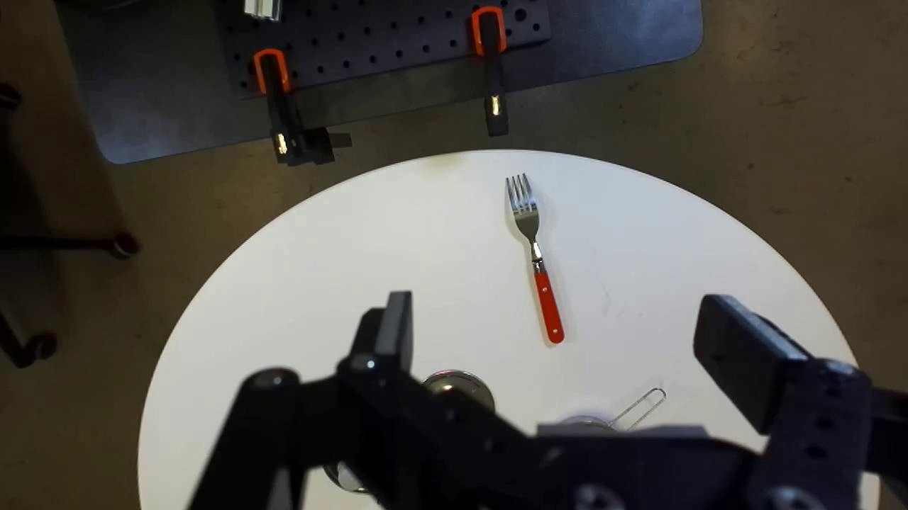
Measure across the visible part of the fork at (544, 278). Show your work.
Actual size ≈ 19.1 cm
Opposite edges: (515, 175), (562, 340)
Size in the image = √((562 − 515)² + (340 − 175)²) = 172 px
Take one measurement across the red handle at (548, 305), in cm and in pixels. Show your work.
Actual size ≈ 8.4 cm
Opposite edges: (540, 272), (557, 342)
Size in the image = √((557 − 540)² + (342 − 272)²) = 72 px
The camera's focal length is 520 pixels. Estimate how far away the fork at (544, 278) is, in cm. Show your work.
Depth = focal length × actual size ÷ size in the image = 520 × 19.1 ÷ 172 = 57.7 cm
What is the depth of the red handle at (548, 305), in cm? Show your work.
Depth = focal length × actual size ÷ size in the image = 520 × 8.4 ÷ 72 = 60.7 cm
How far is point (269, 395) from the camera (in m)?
0.102
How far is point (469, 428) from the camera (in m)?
0.089
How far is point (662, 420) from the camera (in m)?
0.609
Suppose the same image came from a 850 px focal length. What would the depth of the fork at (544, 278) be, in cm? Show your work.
Depth = focal length × actual size ÷ size in the image = 850 × 19.1 ÷ 172 = 94.4 cm
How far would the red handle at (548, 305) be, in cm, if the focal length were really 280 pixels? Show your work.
Depth = focal length × actual size ÷ size in the image = 280 × 8.4 ÷ 72 = 32.7 cm
